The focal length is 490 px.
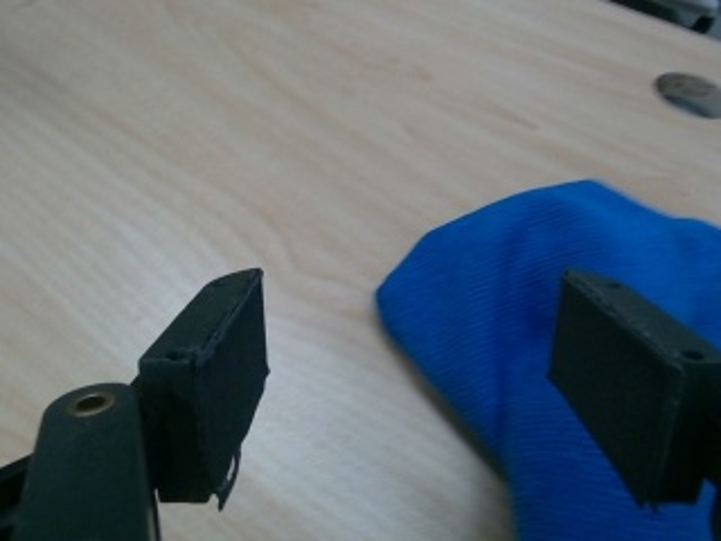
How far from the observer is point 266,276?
0.205 m

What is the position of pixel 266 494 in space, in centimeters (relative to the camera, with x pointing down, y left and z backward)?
(7.1, 3.0, -15.5)

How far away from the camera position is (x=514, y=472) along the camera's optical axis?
0.144 m

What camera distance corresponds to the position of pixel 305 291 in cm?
20.2

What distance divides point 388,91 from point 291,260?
136 mm

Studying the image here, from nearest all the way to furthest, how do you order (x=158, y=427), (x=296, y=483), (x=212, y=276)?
1. (x=158, y=427)
2. (x=296, y=483)
3. (x=212, y=276)

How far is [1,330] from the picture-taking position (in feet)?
0.604

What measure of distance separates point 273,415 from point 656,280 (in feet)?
0.439

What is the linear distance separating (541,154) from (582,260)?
0.119 metres

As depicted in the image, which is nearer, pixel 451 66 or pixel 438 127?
pixel 438 127

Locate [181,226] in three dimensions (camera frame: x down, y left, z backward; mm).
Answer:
(-20, 80, -219)

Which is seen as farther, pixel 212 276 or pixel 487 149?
pixel 487 149

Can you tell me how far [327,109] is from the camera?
27.5 cm

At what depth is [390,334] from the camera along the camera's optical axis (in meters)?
0.186

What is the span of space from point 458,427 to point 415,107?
18.5 cm

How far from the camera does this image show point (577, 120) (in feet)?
0.924

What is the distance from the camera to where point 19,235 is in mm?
211
